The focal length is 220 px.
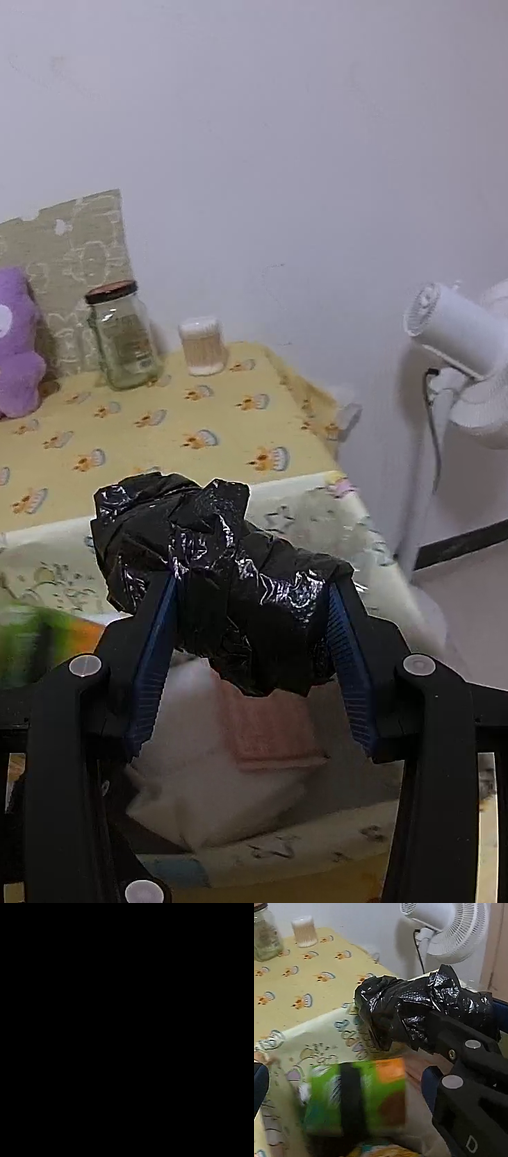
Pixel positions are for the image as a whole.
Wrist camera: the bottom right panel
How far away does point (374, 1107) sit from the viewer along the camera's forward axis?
135 millimetres

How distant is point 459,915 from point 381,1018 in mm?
600

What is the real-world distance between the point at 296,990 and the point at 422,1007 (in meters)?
0.302

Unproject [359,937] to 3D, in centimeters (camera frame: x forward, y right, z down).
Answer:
(69.8, -6.6, -30.9)

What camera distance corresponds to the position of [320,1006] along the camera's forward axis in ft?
1.092

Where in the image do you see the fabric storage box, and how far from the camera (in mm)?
(305, 1038), 168 mm

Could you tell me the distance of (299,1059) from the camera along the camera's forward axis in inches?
6.92

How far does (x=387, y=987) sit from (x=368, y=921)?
0.632m

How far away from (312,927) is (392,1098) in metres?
0.483

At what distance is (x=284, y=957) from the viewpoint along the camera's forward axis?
0.467 m

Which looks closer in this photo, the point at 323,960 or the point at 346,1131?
the point at 346,1131

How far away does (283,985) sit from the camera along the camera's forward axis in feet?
1.258

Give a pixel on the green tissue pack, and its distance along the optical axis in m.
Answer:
[356, 1102], 0.135 m

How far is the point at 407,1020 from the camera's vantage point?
0.130 meters

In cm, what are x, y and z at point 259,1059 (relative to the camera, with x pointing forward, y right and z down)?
(14.3, -8.6, 2.3)

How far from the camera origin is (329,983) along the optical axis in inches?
14.85

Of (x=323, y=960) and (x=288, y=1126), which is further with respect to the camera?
(x=323, y=960)

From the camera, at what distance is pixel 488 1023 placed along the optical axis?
0.130 m

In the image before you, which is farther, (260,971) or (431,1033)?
(260,971)
